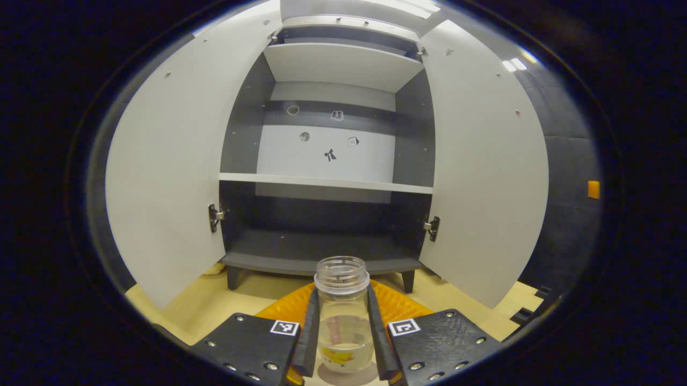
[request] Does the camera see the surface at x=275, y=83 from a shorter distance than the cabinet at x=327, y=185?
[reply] no
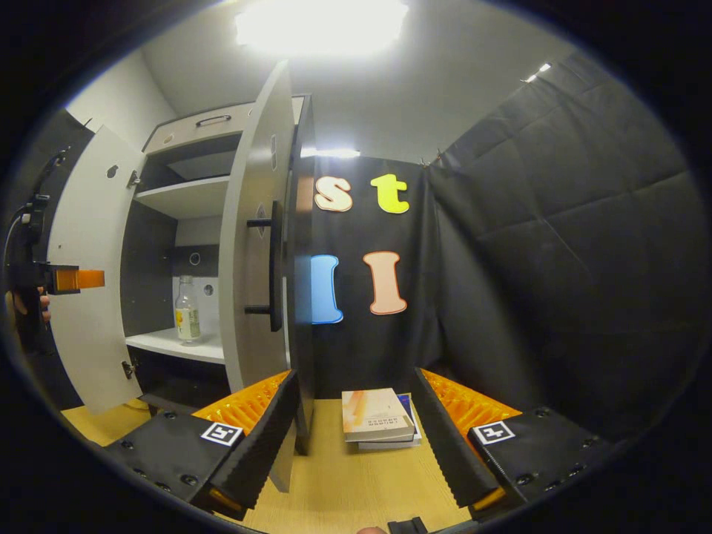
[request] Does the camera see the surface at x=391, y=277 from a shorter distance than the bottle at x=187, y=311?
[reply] no
